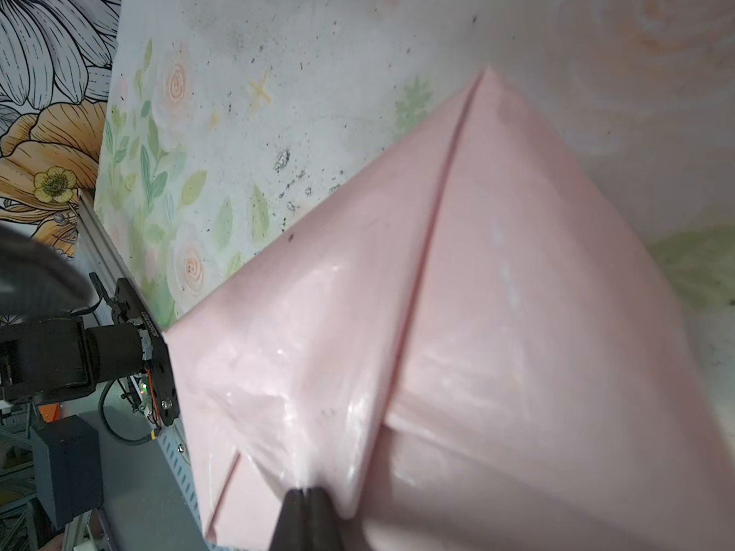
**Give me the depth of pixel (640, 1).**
168 mm

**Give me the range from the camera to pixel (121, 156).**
448 mm

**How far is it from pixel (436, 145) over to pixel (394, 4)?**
199 mm

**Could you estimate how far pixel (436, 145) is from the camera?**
68 mm

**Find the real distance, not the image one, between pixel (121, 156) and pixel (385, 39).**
403 mm

